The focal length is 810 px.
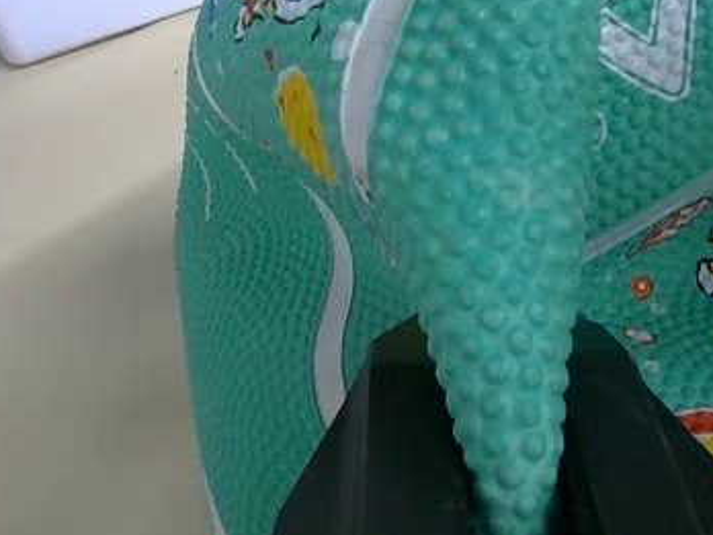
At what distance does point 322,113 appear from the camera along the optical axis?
8.0 cm

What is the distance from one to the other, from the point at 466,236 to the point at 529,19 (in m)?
0.019

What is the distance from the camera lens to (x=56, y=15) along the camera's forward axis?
33.7 centimetres

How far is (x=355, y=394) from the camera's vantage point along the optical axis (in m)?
0.070

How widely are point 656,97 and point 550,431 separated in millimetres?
78

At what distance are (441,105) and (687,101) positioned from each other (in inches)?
2.75

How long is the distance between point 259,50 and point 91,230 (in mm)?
194

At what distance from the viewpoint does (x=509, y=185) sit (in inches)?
2.51

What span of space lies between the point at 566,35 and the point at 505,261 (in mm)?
21

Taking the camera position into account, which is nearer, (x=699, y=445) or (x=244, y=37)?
(x=699, y=445)

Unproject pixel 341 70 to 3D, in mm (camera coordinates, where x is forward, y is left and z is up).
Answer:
(76, 1, 19)

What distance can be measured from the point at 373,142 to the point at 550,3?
1.9cm

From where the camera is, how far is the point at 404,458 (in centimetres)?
6.1

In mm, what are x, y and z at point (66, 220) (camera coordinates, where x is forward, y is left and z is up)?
(283, 100, 16)

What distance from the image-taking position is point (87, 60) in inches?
13.59

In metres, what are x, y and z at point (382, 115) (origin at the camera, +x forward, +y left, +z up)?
(0.069, -0.002, 0.013)

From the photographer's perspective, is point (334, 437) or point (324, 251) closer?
point (334, 437)

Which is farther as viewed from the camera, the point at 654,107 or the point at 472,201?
the point at 654,107

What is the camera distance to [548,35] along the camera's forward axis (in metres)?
0.066

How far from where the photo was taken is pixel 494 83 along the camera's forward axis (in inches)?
2.57

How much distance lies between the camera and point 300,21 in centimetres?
8.9
